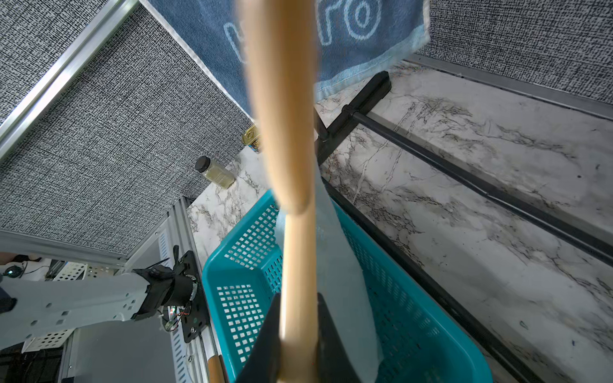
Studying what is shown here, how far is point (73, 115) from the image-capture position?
49.6 centimetres

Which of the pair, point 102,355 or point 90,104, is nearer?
point 90,104

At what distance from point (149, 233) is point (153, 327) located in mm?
304

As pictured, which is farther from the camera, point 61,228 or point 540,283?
point 61,228

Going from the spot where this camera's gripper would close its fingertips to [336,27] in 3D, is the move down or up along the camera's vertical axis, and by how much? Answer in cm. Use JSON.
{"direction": "up", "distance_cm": 20.6}

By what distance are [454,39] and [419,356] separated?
0.541 m

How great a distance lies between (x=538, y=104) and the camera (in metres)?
0.346

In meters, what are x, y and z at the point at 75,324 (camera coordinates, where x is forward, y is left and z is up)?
(0.307, 0.320, -0.186)

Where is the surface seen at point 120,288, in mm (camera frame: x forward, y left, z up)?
(358, 298, -160)

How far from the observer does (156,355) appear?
1.676ft

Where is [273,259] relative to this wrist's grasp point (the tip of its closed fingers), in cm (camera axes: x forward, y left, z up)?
(36.8, 5.6, -9.7)

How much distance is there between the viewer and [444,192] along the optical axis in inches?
14.14

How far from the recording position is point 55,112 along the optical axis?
0.477m

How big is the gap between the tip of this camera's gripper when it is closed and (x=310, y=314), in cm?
2.4

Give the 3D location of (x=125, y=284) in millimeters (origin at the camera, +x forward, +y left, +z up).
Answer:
(370, 299, -159)

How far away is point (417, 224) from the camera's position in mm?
359

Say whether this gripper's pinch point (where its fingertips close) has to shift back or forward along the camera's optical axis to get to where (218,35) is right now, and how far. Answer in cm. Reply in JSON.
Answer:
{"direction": "forward", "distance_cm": 12.6}

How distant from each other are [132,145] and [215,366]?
1.806 feet

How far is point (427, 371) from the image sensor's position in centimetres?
27.2

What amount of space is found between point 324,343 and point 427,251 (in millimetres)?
339

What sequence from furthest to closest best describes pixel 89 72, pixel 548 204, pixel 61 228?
1. pixel 61 228
2. pixel 89 72
3. pixel 548 204

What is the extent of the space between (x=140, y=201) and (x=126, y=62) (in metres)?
0.374

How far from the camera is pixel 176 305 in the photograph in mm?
498

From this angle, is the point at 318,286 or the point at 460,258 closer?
the point at 318,286

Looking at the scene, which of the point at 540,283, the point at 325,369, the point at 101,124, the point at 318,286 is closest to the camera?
the point at 325,369

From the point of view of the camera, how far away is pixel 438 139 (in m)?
0.401

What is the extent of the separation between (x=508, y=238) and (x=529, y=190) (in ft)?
0.246
